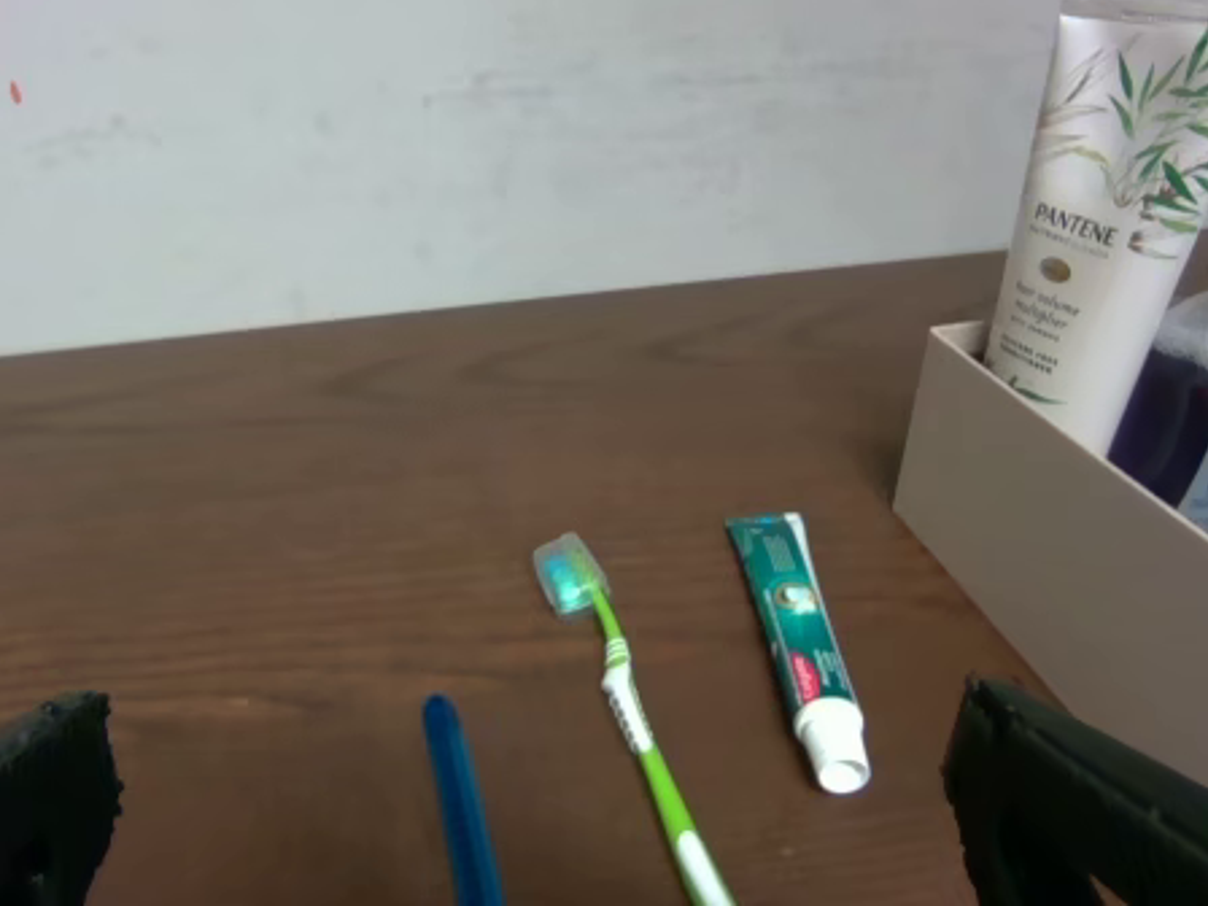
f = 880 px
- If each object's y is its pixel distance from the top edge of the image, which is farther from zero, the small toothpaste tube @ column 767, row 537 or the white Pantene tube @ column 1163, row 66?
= the small toothpaste tube
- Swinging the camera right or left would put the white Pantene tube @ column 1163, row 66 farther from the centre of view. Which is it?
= left
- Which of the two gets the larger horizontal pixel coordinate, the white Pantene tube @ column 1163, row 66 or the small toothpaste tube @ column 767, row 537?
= the white Pantene tube
